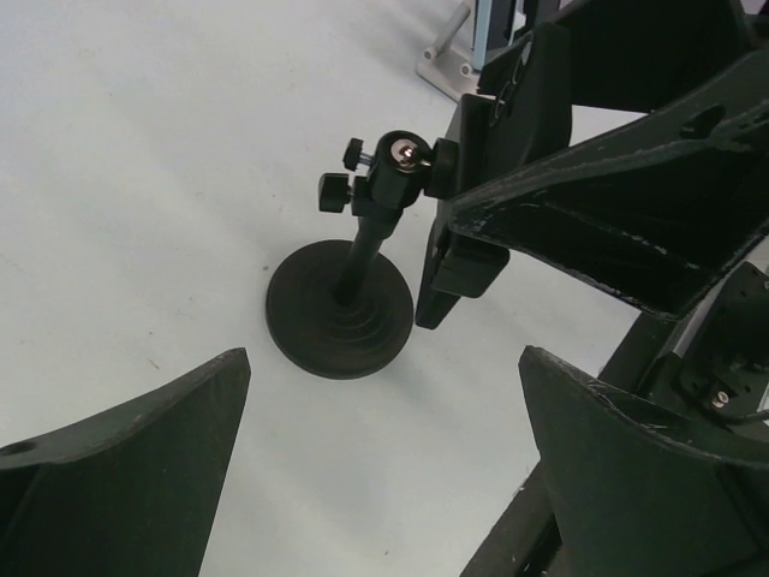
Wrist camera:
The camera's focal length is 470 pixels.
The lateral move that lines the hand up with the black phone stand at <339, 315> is 34 mm left.
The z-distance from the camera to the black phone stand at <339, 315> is 344 mm.
